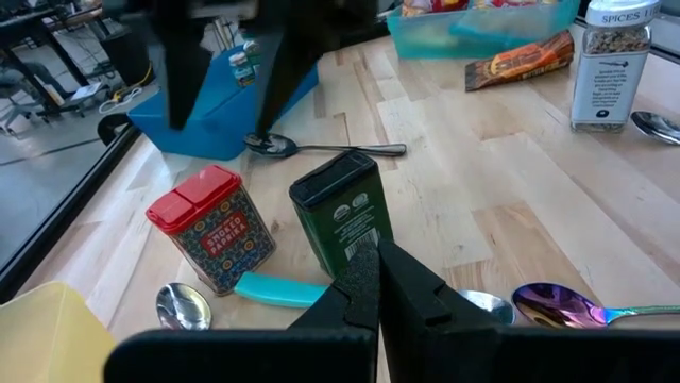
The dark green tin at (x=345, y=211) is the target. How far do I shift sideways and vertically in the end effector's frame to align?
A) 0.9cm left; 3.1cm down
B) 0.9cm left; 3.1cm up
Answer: A
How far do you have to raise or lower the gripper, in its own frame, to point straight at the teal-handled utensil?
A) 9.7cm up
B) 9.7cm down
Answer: B
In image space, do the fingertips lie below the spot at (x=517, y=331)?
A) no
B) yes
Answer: A
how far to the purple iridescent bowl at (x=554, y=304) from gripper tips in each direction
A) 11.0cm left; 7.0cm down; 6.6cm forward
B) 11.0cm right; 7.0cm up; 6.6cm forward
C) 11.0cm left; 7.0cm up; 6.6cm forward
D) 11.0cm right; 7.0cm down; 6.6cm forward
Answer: D
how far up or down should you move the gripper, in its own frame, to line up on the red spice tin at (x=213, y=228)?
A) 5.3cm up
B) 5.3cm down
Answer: B
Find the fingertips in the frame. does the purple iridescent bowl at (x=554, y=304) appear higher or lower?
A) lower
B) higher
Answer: A
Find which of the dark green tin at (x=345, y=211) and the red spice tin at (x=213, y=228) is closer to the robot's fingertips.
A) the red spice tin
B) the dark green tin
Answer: B
